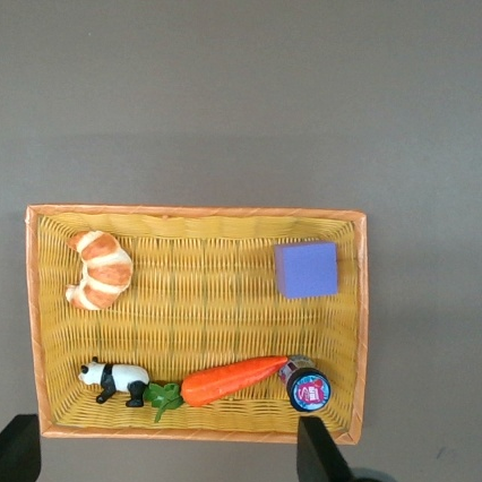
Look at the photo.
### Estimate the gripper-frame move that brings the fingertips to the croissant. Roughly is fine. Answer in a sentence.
The move is 4 in to the left, 2 in up and 14 in forward.

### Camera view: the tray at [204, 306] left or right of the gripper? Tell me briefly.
Right.

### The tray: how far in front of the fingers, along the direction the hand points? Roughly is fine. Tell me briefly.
Close to 16 in.

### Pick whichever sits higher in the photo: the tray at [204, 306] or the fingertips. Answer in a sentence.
The tray at [204, 306] is higher in the photo.

